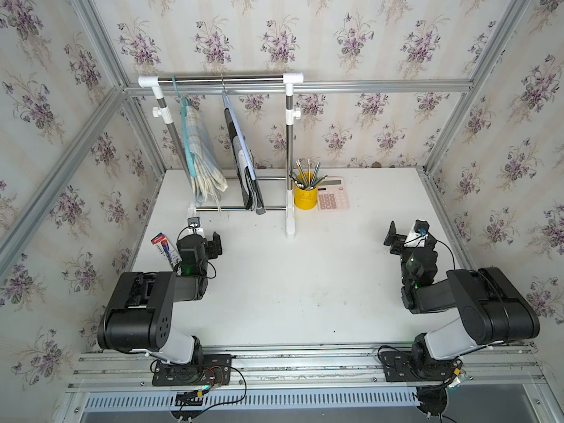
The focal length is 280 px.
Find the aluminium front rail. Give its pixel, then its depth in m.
(318, 368), 0.761 m
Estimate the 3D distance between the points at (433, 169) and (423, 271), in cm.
72.3
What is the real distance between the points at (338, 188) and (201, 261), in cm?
61.5
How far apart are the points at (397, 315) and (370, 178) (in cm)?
58.2
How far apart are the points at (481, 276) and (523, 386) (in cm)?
45.6
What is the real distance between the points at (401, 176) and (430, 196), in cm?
14.7
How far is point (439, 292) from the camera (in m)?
0.607
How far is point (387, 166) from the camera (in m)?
1.267
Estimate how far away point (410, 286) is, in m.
0.726
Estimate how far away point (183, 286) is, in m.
0.609
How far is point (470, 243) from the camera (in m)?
1.037
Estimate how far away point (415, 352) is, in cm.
67.4
